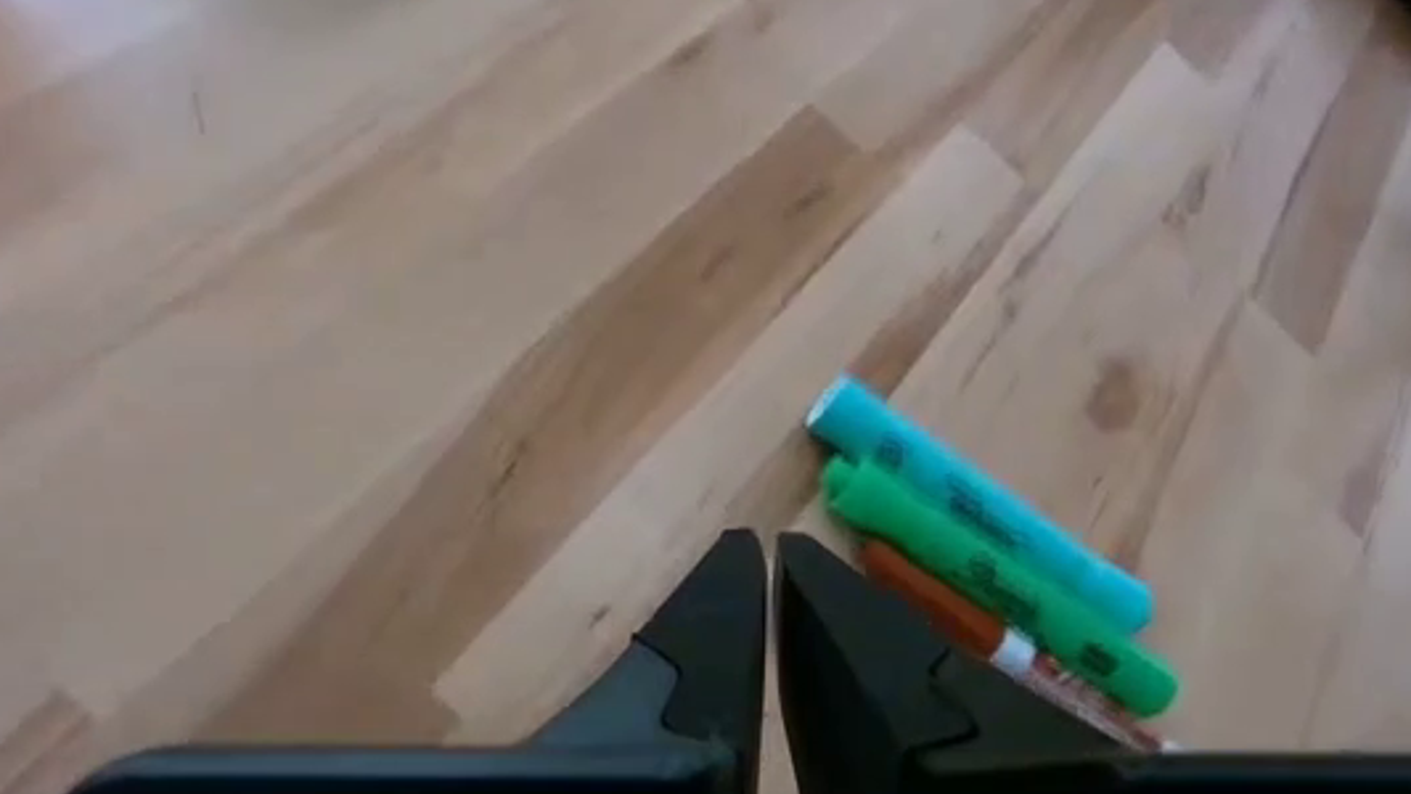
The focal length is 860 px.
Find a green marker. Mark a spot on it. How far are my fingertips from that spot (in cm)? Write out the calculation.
Where the fingertips would meet: pixel (781, 579), depth ≈ 11.0 cm
Green marker: pixel (874, 504), depth ≈ 24.1 cm
Ahead = object depth - fingertip depth = 24.1 - 11.0 = 13.1 cm
Right of the fingertips ≈ 3.8 cm
Down from the fingertips ≈ 0.2 cm
Straight-line distance = √(ahead² + right² + down²) = √(13.1² + 3.8² + 0.2²) = 13.6 cm
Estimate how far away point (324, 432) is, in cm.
21.2
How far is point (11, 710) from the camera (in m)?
0.17
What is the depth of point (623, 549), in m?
0.23
